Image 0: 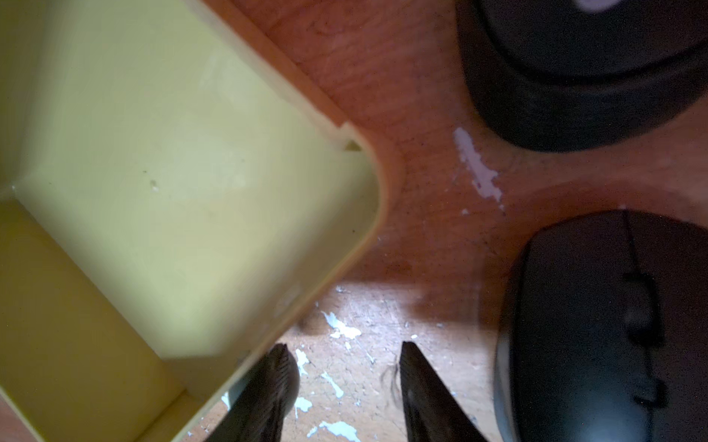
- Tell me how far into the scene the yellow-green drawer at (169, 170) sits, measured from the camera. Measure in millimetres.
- Approximately 111 millimeters.
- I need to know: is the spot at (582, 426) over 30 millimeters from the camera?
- Yes.
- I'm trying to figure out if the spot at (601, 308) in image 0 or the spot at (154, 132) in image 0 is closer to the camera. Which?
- The spot at (601, 308) in image 0.
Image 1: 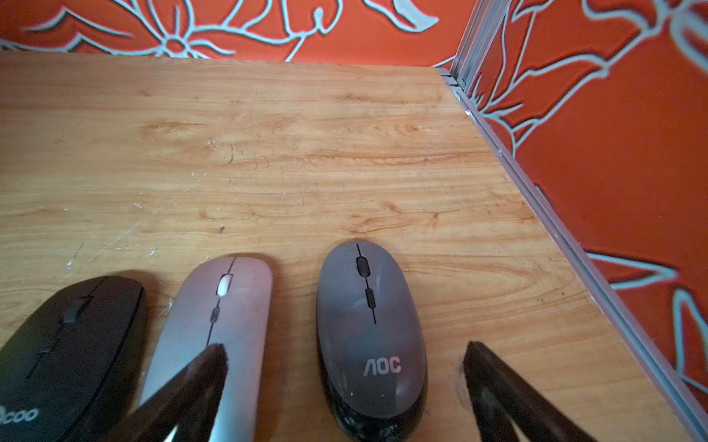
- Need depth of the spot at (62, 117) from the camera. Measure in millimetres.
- Approximately 248 millimeters.
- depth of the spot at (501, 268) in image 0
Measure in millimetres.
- Approximately 99 millimeters.
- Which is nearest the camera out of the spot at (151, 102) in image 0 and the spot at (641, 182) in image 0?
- The spot at (641, 182) in image 0.
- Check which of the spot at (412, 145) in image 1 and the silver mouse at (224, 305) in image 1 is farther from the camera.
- The spot at (412, 145) in image 1.
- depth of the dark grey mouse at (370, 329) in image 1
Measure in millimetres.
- Approximately 141 millimeters.
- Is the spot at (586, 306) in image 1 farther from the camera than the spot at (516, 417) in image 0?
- Yes.
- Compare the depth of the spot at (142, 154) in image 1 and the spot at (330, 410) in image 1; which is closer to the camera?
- The spot at (330, 410) in image 1.
